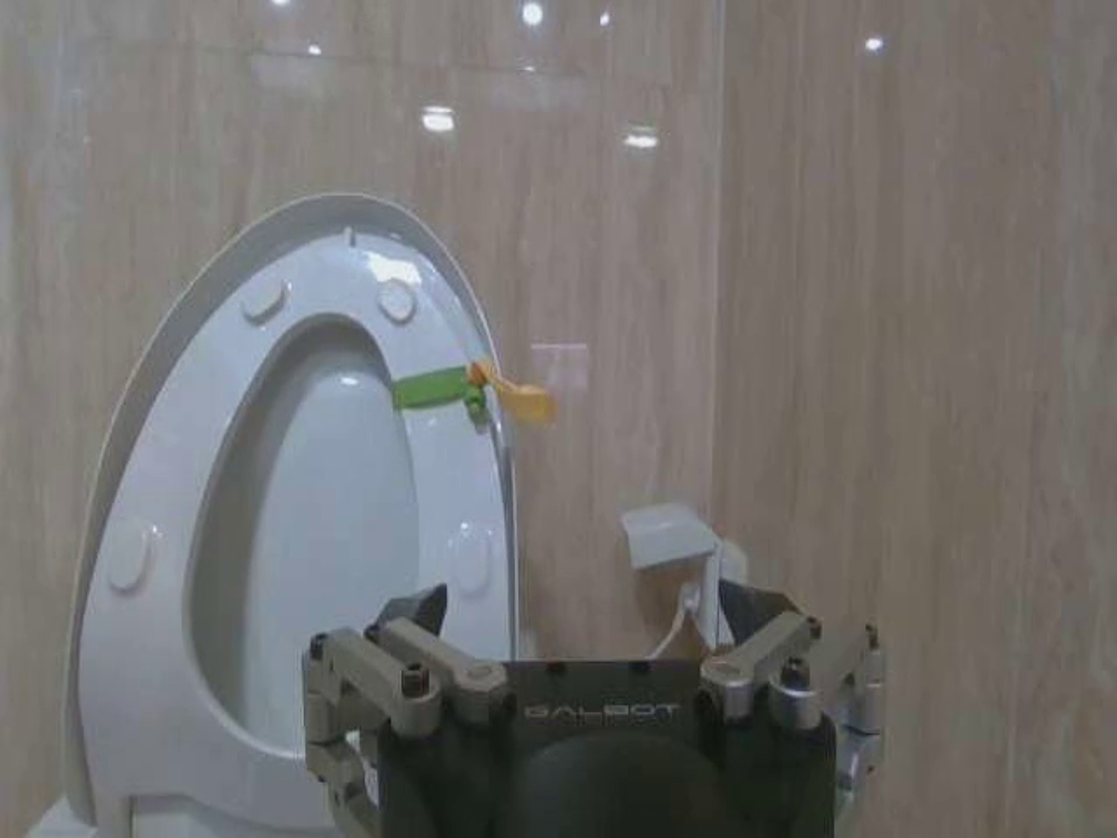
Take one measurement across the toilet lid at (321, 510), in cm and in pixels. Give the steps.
Physical size: about 39.5 cm
Opposite edges: (92, 501), (514, 519)
Apparent size = sqrt((514 - 92)^2 + (519 - 501)^2) = 422 px
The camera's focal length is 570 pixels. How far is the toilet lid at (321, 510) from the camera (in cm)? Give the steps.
Depth = focal length * physical size / apparent size = 570 * 39.5 / 422 = 53.4 cm
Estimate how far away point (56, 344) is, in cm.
78.4
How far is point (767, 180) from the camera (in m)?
0.73
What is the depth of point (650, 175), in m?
0.84
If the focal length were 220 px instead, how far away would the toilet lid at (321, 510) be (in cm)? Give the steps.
Depth = focal length * physical size / apparent size = 220 * 39.5 / 422 = 20.6 cm
